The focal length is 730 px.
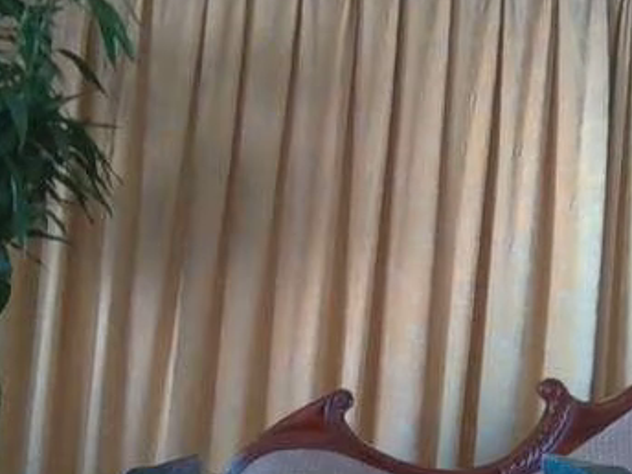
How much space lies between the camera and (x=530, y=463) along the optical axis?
1.83 m

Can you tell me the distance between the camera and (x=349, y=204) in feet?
8.18

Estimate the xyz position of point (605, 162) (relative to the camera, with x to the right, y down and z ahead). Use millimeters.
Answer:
(972, -248, 2426)

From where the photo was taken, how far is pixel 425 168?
2.48 meters

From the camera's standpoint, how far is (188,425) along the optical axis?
8.029 ft

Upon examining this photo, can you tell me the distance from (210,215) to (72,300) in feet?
1.82

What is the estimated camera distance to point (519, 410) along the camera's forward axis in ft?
7.73

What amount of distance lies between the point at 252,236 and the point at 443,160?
2.303 feet

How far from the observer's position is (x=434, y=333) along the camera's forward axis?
242.2 centimetres

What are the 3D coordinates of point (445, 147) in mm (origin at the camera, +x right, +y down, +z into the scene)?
(445, -302, 2503)

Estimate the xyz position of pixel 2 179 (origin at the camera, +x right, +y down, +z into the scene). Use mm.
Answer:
(-769, -140, 1814)

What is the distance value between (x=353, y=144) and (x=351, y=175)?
108mm

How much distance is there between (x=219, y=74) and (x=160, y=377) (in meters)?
1.06

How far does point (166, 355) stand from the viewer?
2483mm

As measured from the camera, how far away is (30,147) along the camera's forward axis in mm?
1828

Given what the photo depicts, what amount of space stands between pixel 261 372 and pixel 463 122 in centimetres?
109.9

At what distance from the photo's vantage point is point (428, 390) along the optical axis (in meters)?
2.40

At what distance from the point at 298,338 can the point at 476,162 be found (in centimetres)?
84.9
